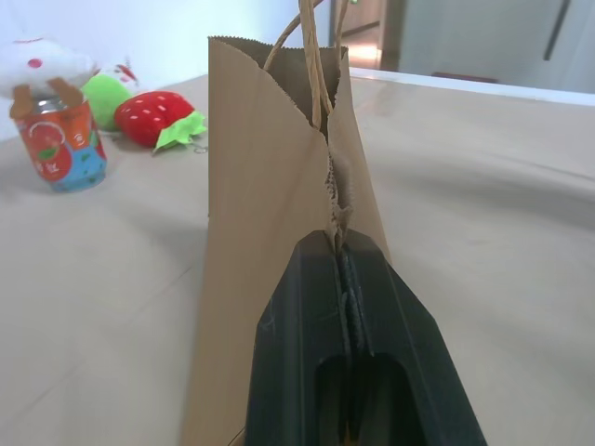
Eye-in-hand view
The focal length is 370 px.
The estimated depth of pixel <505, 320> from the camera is 23 cm.
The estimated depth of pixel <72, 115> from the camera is 34 cm.
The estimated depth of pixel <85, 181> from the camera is 36 cm.
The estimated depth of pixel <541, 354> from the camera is 21 cm.
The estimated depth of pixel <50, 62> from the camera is 32 cm.
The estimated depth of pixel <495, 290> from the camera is 25 cm.
